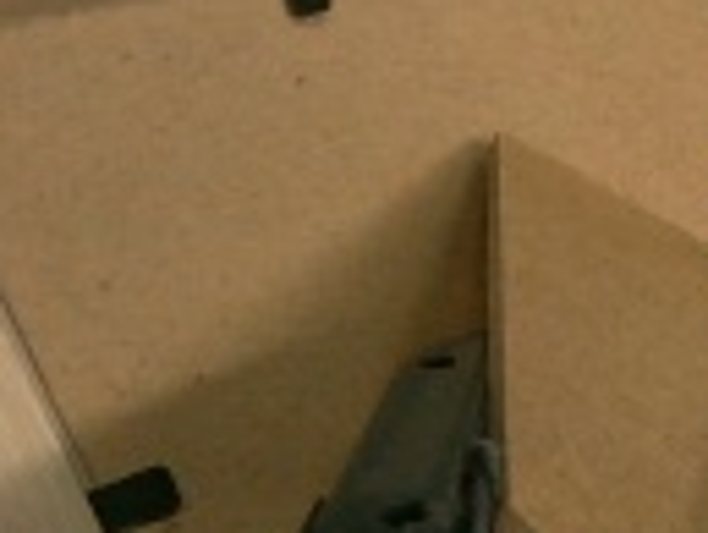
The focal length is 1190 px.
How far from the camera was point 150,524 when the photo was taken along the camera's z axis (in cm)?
10.7

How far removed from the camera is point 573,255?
0.345 ft

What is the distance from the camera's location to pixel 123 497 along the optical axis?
10.7 centimetres

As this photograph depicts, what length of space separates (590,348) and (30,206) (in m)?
0.05

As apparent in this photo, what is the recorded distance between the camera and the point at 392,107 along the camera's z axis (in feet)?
0.42

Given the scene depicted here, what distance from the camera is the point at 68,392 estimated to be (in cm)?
11.0

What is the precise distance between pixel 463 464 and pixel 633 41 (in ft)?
0.28

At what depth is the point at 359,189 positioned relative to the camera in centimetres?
12.5

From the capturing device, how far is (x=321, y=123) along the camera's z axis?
0.13 m

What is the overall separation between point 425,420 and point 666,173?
0.07 meters

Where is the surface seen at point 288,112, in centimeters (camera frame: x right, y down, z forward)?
(-0.6, -1.5, 12.6)

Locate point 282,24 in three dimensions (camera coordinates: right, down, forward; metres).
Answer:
(-0.006, -0.024, 0.129)

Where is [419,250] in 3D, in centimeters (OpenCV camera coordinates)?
(0.7, -0.2, 12.4)

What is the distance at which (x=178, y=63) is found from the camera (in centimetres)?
12.4

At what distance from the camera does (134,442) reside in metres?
0.11

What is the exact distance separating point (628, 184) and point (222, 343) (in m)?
0.05
